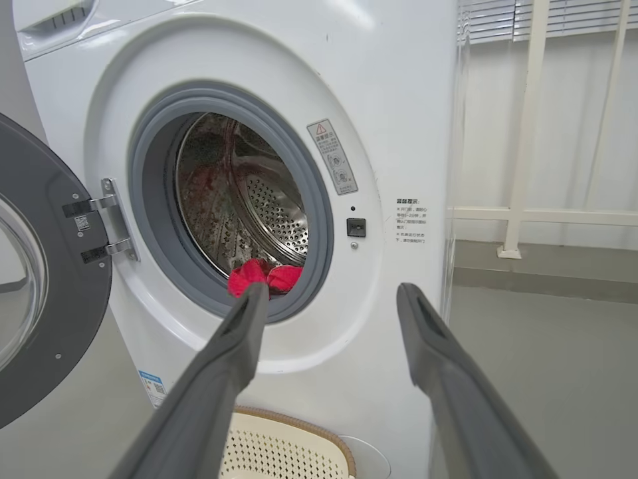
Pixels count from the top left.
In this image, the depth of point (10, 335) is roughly 43.8 cm.
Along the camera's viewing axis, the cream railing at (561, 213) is 112.2 cm out.
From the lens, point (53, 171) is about 46.4 cm away.
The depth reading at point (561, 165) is 117.0 cm.
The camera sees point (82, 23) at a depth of 42.9 cm.
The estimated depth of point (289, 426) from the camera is 52.1 cm.
